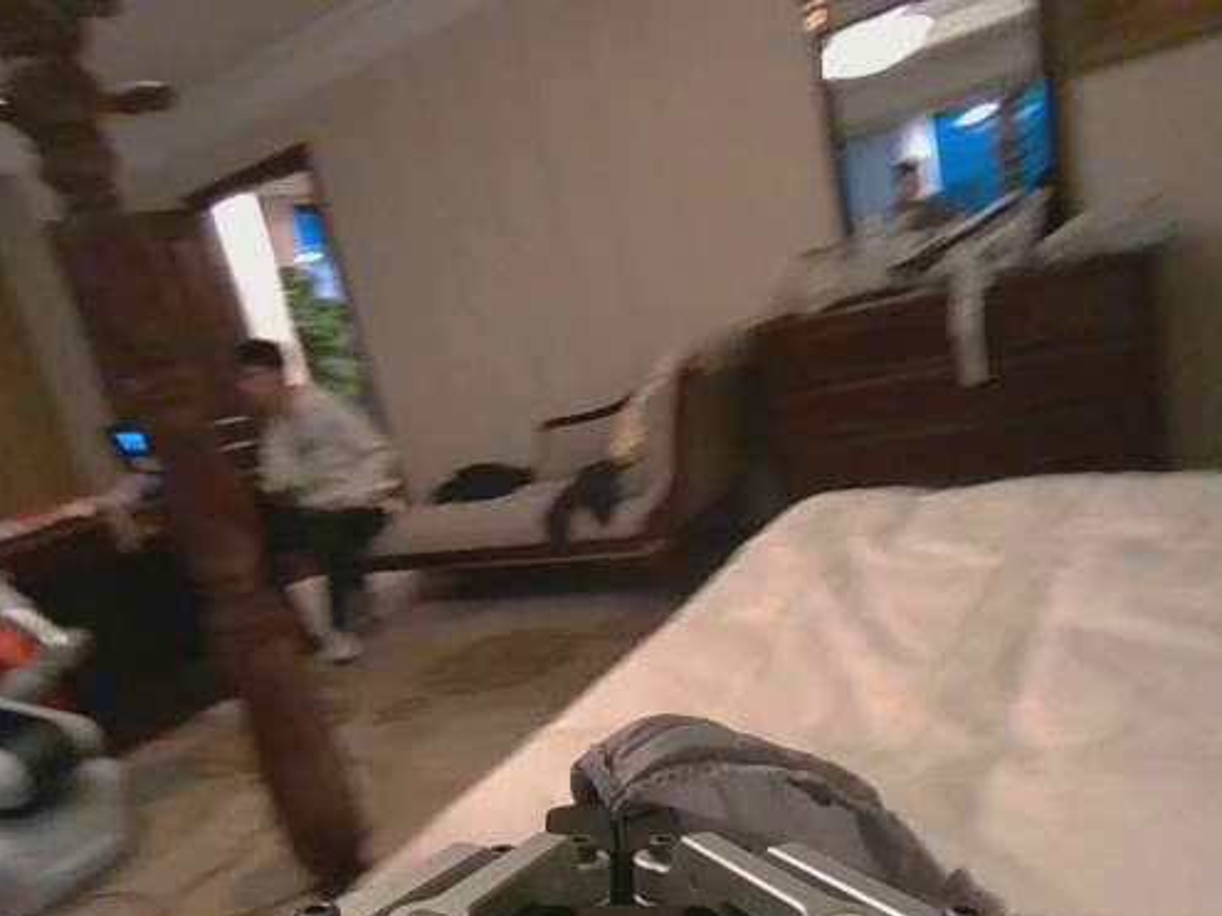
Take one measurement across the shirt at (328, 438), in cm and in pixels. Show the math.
Physical size ≈ 45.9 cm
Edges: (328, 393), (328, 507)
Size in pixels = 507 - 393 = 114 px
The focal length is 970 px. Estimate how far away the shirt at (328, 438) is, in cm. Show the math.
Distance = focal length × physical size / size in pixels = 970 × 45.9 / 114 = 390.6 cm
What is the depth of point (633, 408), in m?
3.399
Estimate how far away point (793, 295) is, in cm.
320.3
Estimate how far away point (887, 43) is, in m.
3.134
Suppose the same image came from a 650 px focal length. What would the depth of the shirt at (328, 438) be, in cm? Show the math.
Distance = focal length × physical size / size in pixels = 650 × 45.9 / 114 = 261.7 cm
